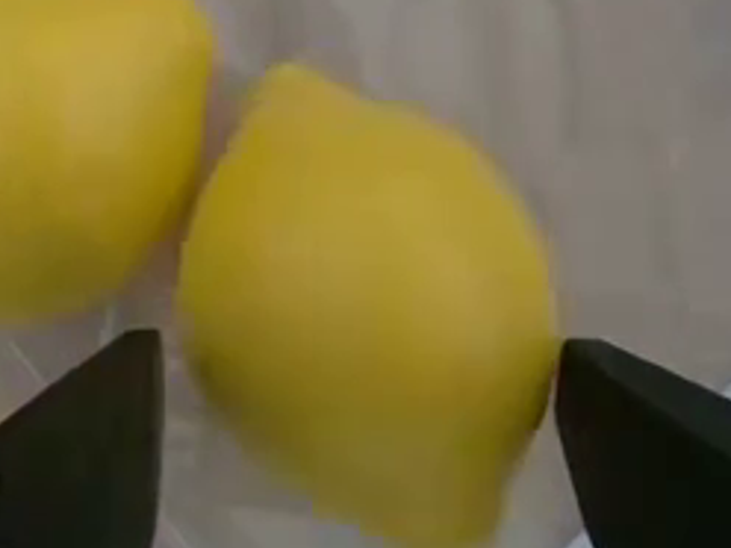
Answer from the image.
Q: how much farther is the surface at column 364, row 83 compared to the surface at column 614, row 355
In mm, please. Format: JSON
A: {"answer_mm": 35}
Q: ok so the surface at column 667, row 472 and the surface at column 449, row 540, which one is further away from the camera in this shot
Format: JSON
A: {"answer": "surface at column 449, row 540"}
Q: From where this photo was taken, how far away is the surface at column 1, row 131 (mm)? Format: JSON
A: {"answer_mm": 104}
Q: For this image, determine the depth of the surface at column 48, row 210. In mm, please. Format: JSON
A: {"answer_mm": 108}
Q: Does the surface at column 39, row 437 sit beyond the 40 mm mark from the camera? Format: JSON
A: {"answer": true}
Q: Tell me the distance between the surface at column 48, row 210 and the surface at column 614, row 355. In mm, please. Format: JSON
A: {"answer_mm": 65}
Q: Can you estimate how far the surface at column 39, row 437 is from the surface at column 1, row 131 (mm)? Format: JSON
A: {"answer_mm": 43}
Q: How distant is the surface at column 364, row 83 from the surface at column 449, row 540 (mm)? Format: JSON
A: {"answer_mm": 64}
